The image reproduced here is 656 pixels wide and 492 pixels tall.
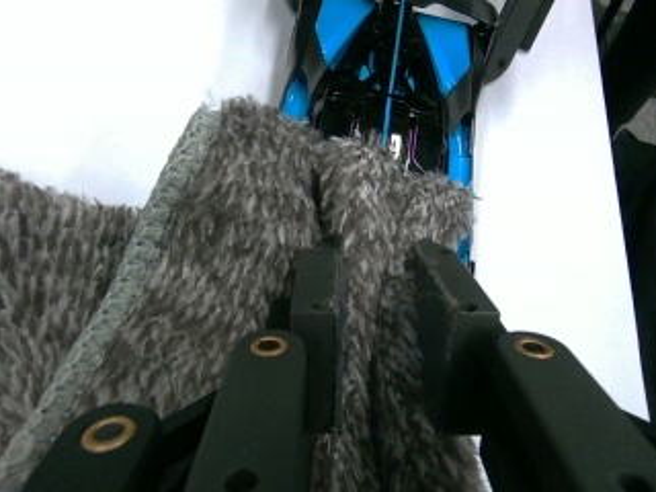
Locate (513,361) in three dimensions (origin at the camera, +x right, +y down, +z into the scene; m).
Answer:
(0.025, 0.016, 0.060)

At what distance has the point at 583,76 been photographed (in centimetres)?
19.5

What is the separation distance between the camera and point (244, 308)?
0.286ft

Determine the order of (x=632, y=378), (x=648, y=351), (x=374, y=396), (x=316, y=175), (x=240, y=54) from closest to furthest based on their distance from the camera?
(x=374, y=396)
(x=316, y=175)
(x=632, y=378)
(x=240, y=54)
(x=648, y=351)

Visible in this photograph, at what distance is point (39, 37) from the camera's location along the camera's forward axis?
161mm

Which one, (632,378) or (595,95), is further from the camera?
(595,95)

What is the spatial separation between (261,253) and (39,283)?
53 mm

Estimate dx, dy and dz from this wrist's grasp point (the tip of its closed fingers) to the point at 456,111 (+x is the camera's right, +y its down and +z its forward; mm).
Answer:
(30, -51, 29)

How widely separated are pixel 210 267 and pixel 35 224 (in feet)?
0.152

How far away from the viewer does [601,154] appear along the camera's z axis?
18.0 centimetres

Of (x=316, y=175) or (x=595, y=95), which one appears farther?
(x=595, y=95)

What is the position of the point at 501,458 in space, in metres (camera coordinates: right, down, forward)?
(0.025, 0.030, 0.062)

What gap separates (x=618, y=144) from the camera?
34.5 centimetres

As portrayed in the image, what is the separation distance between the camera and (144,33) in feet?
0.554

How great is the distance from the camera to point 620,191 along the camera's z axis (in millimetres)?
295

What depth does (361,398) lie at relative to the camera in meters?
0.077

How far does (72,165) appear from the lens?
0.145 m

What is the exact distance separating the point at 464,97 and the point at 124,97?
117 mm

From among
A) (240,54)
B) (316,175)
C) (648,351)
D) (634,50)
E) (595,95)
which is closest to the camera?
(316,175)

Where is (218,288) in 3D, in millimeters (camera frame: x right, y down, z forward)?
(-22, 8, 89)

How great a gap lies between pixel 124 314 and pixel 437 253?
64mm

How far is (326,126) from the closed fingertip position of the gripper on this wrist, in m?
0.057

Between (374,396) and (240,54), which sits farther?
(240,54)

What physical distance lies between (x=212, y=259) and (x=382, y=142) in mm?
73

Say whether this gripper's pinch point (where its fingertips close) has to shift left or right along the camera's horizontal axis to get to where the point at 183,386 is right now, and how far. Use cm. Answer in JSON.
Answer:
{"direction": "left", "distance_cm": 3.8}

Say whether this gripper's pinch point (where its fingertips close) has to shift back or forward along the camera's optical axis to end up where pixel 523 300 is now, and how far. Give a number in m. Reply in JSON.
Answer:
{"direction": "forward", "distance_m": 0.038}

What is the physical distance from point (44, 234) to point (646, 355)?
0.259m
